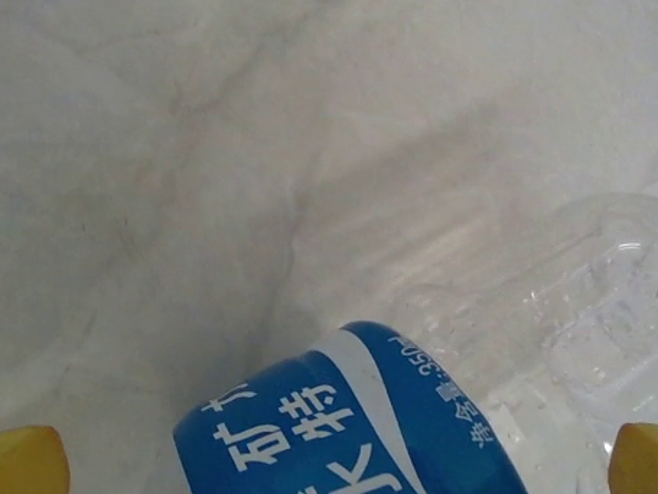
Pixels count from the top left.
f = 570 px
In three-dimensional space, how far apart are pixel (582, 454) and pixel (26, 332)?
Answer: 16.1 cm
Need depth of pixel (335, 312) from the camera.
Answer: 14.4 cm
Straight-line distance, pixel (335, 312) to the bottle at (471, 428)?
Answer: 5.7 cm
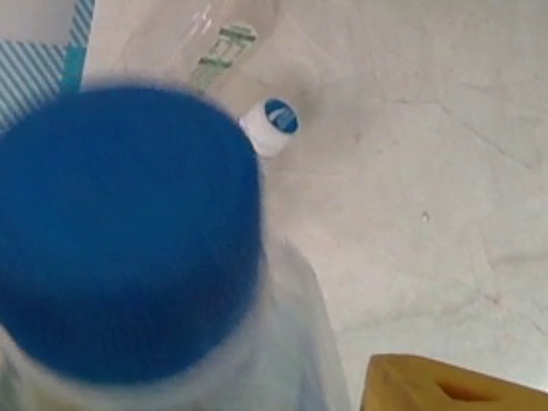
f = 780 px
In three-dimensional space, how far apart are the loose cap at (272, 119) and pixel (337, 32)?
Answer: 6.8 cm
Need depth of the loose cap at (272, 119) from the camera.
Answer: 45.3 cm
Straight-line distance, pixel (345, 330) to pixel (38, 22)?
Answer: 41.9 cm
